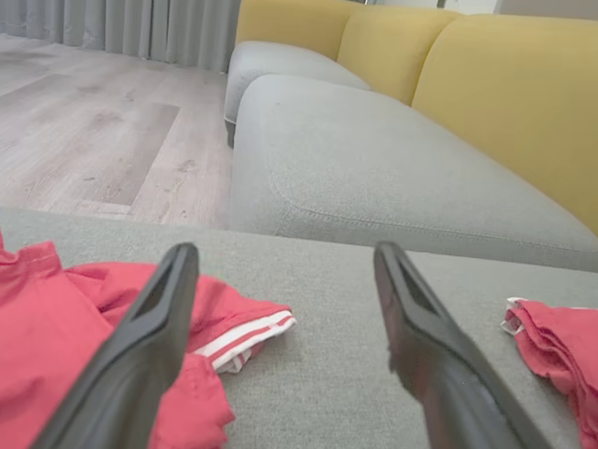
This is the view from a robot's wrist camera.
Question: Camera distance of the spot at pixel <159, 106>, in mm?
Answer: About 2161 millimeters

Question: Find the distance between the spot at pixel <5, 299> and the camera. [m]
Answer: About 0.220 meters

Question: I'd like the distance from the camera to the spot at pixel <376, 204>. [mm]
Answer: About 616 millimeters

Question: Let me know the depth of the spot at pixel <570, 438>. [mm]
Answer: About 240 millimeters

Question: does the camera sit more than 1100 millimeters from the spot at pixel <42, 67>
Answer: Yes

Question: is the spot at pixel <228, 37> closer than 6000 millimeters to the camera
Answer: Yes

